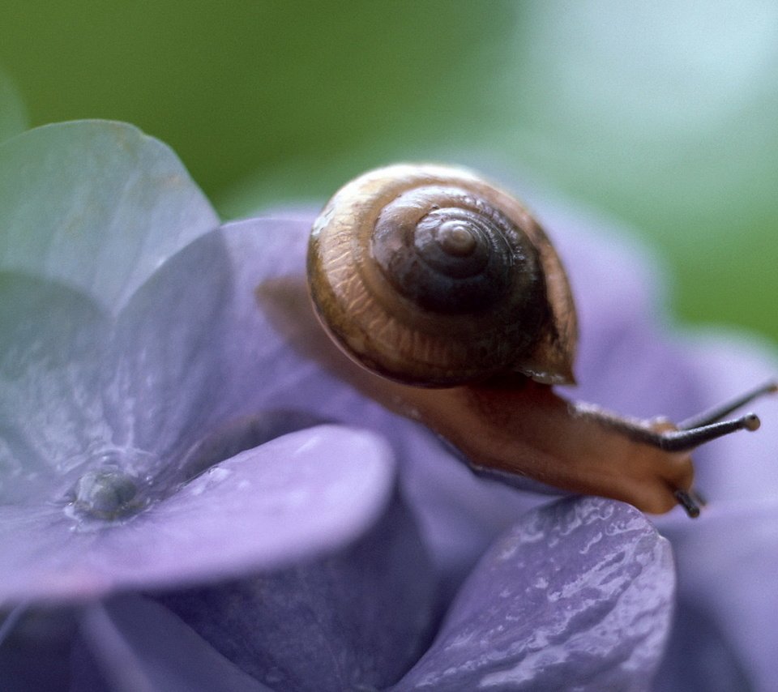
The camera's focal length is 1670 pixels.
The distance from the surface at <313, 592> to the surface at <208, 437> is one centimetre.
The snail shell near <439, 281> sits eight centimetres from the camera.
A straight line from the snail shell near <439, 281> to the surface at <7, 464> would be two centimetres long.
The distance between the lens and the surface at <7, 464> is eight centimetres.
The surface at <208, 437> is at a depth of eight centimetres.
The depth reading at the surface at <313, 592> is eight centimetres.
